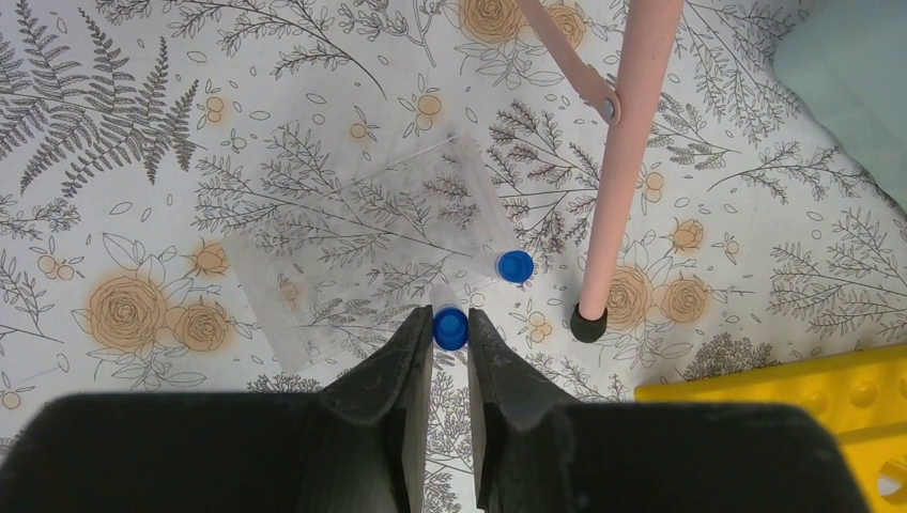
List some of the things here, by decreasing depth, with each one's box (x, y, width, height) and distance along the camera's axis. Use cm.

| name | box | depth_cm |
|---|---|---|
| yellow plastic rack | [635, 345, 272, 168] | 27.2 |
| clear plastic box | [222, 136, 297, 237] | 25.7 |
| light green plastic container | [774, 0, 133, 206] | 22.3 |
| pink metal stand | [518, 0, 165, 342] | 13.7 |

